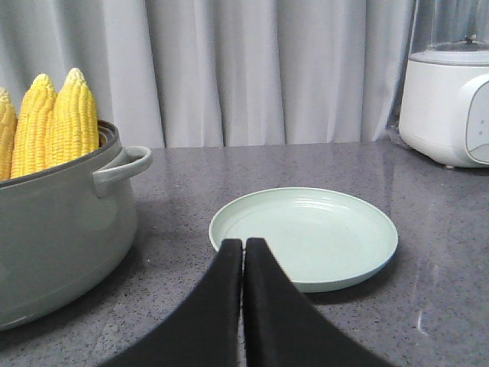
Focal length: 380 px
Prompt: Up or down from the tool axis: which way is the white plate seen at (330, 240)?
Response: Down

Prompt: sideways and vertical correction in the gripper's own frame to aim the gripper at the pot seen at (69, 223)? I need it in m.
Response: 0.141 m to the left; 0.080 m down

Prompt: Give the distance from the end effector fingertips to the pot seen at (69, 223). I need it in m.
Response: 0.239 m

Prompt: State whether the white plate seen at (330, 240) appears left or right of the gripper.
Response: Right

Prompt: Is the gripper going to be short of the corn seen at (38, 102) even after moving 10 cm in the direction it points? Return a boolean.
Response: True

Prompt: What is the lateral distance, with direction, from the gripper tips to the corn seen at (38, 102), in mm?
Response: 227 mm to the left

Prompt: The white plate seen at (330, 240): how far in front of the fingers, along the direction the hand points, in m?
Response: 0.265 m

